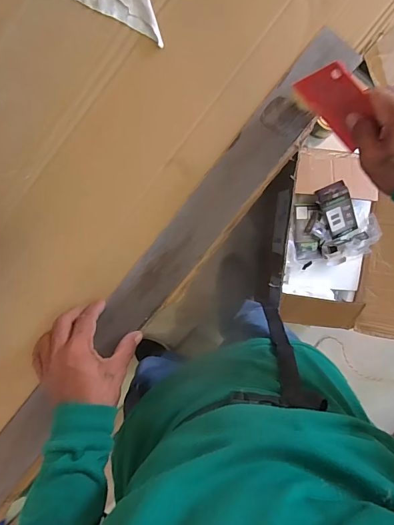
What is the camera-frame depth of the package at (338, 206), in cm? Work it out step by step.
Edge pixels: (328, 185), (347, 234)
Real size across the view ≈ 13.6 cm
Size in pixels = √((347 - 328)² + (234 - 185)²) = 53 px
Focal length ≈ 380 px
Distance from the camera = focal length · real size / size in pixels = 380 · 13.6 / 53 = 97.5 cm
